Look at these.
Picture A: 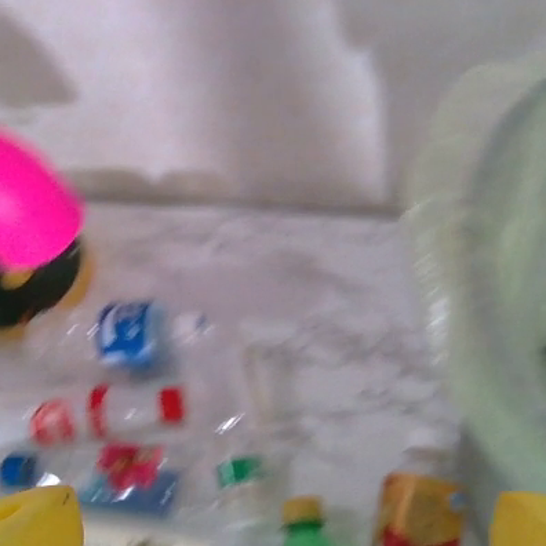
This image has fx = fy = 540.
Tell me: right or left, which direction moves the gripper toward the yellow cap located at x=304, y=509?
Right.
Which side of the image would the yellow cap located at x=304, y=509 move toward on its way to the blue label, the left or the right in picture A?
Left.
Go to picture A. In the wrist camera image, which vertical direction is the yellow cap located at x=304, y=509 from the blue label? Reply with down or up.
Down.
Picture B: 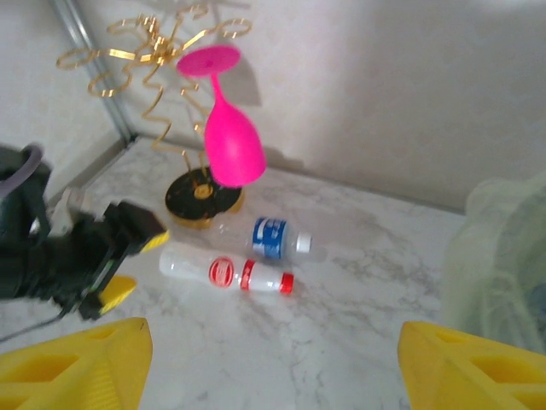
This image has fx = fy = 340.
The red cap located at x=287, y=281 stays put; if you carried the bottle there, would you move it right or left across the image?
Right.
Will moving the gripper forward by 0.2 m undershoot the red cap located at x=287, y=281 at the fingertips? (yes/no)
Yes.
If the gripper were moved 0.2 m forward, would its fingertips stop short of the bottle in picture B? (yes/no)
Yes.
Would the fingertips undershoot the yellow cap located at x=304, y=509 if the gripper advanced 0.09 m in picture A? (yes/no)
Yes.
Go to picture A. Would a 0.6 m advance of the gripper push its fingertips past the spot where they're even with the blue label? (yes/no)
Yes.
